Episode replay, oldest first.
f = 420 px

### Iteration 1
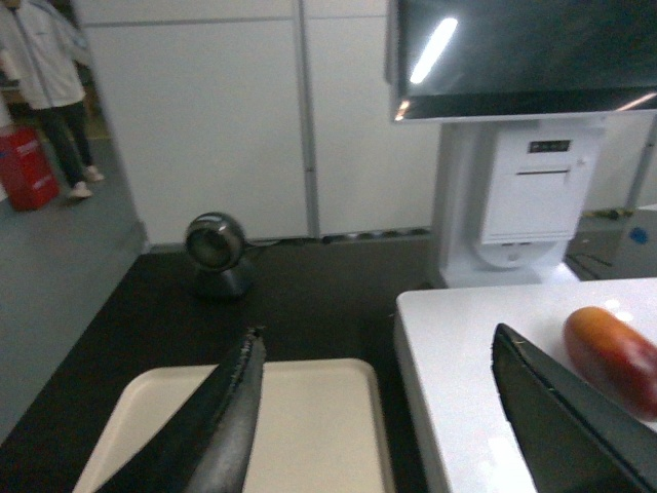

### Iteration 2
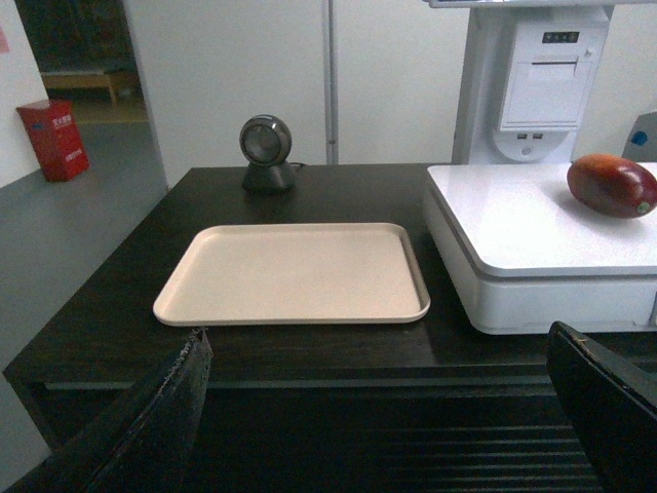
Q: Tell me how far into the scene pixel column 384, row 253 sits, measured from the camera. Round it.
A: approximately 0.55 meters
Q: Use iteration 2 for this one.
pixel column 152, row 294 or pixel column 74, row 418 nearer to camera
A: pixel column 74, row 418
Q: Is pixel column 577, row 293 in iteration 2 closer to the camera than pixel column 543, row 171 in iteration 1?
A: yes
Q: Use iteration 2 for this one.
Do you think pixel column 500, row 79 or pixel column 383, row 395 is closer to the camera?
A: pixel column 383, row 395
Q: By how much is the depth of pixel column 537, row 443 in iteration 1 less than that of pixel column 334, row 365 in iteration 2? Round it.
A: 0.30 meters
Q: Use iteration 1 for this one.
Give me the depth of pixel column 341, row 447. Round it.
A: approximately 0.42 meters
